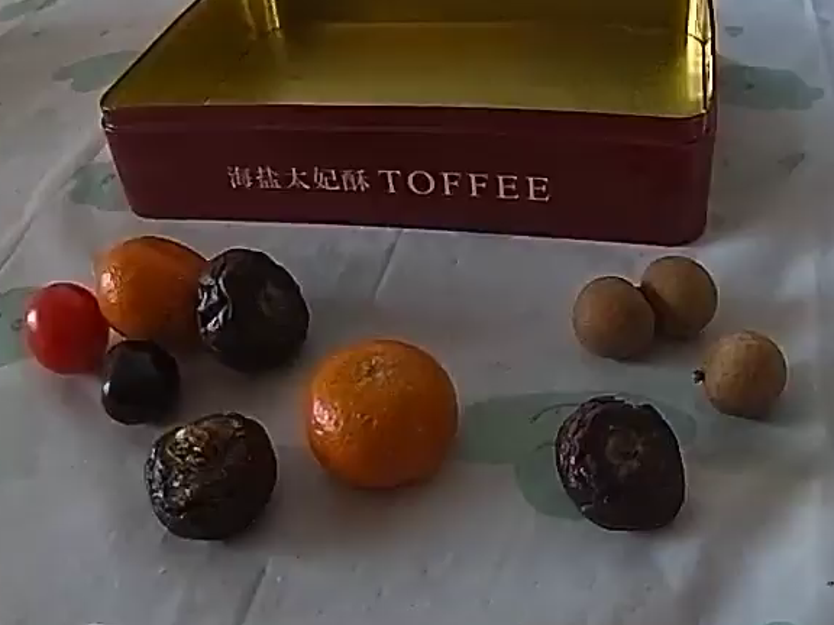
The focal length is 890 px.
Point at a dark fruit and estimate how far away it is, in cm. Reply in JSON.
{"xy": [618, 449], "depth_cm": 22.6}
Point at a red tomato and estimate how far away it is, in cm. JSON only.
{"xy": [64, 326], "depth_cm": 26.4}
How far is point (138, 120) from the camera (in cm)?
30.7
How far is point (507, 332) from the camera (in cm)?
28.4
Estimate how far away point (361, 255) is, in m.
0.314
